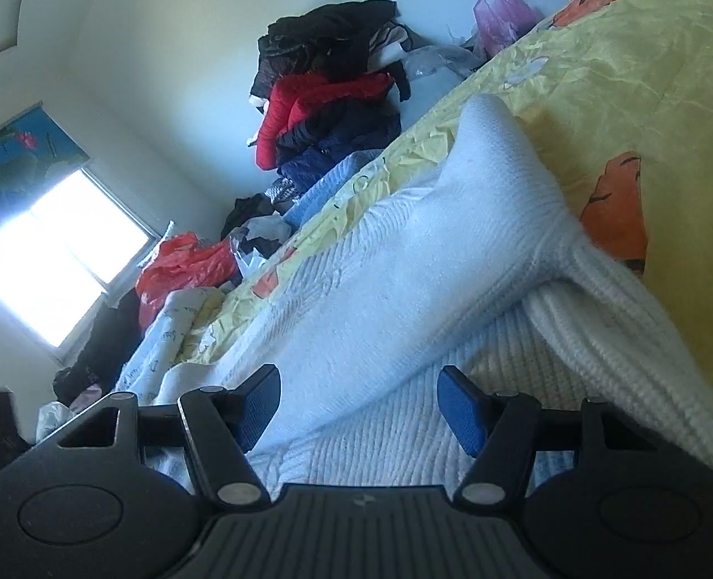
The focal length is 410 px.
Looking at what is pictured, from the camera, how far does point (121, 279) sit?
234.9 cm

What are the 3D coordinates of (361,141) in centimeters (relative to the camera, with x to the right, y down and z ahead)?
(2.0, -62.0, 166.9)

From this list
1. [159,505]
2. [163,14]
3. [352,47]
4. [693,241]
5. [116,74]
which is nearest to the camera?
[159,505]

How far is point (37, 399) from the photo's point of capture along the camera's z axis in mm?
1700

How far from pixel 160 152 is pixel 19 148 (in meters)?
1.181

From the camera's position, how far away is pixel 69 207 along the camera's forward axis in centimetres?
229.3

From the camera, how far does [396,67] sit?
5.924ft

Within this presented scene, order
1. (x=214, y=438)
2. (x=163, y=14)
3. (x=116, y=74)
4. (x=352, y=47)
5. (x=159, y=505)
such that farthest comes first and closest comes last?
1. (x=116, y=74)
2. (x=163, y=14)
3. (x=352, y=47)
4. (x=214, y=438)
5. (x=159, y=505)

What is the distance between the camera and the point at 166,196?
2861 mm

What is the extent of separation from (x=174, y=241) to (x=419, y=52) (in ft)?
4.837

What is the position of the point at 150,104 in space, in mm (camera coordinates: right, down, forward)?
(-1572, -1389, 2664)

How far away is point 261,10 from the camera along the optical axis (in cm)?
209.9

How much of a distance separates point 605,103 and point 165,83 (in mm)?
3116

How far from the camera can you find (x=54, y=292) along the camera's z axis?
2035 mm

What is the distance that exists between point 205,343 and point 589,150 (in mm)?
601

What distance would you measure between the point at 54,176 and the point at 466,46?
271.5 cm

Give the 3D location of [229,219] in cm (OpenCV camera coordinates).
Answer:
(-95.8, -52.4, 301.6)

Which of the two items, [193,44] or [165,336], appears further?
[193,44]

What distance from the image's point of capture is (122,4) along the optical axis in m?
2.113

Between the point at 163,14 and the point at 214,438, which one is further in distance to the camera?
the point at 163,14

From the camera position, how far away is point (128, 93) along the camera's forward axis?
2622 millimetres

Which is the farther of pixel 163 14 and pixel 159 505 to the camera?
pixel 163 14

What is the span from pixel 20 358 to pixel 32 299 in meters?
0.379
